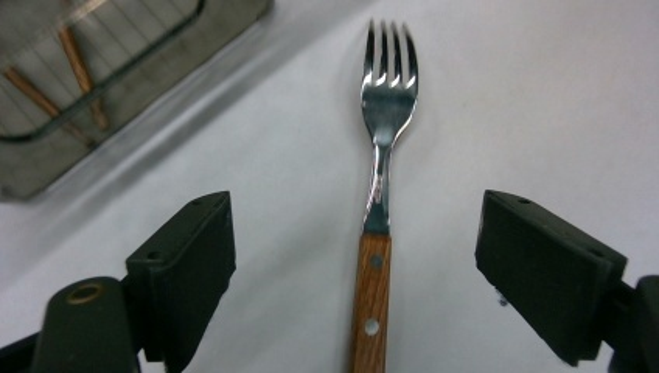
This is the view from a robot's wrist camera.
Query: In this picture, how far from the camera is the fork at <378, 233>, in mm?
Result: 147 millimeters.
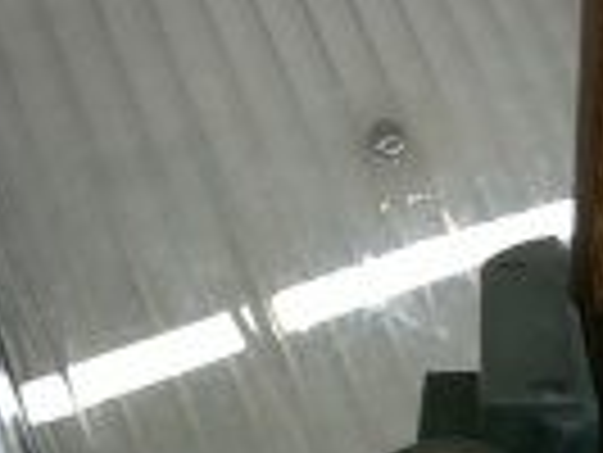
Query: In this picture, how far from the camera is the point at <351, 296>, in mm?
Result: 201 millimeters.
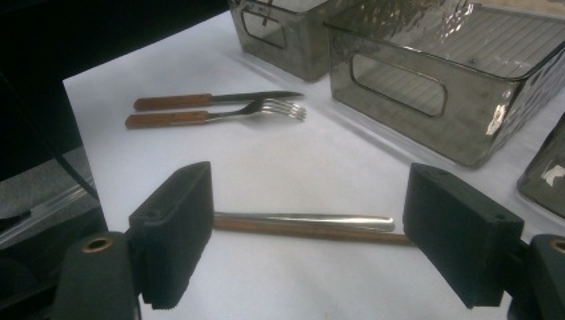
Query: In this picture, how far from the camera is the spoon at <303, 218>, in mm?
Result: 208 millimeters.
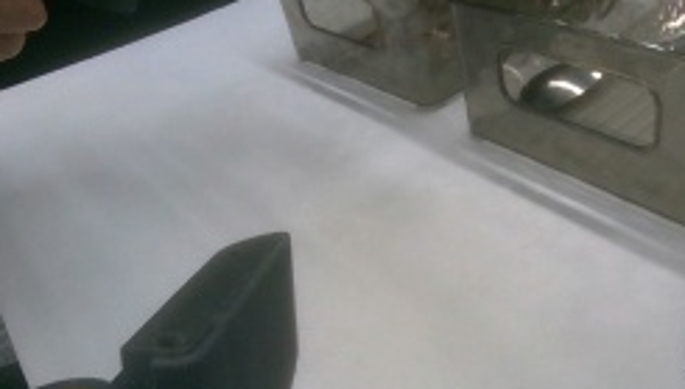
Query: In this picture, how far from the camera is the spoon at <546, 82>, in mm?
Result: 348 millimeters.
